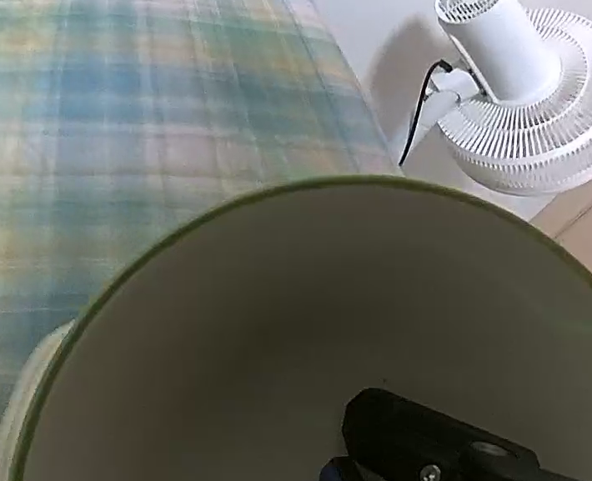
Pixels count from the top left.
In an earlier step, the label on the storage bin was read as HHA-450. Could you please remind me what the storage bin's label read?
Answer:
The storage bin's label read HHA-450.
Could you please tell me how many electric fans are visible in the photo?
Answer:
There is one electric fan visible.
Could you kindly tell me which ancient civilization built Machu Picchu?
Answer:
The Inca
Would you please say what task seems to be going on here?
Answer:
The gripper seems to be handling or reaching into a round container with a green rim.
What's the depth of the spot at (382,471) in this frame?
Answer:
About 104 mm
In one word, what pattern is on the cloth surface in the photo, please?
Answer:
Plaid
